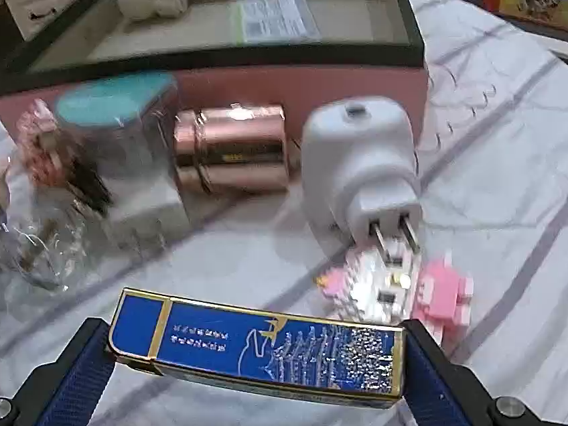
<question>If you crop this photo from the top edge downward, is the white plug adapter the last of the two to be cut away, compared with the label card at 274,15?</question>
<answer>Yes</answer>
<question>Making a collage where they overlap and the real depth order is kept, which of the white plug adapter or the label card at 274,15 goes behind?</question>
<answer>The label card</answer>
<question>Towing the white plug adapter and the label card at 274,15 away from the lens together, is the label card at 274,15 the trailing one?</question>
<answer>No</answer>
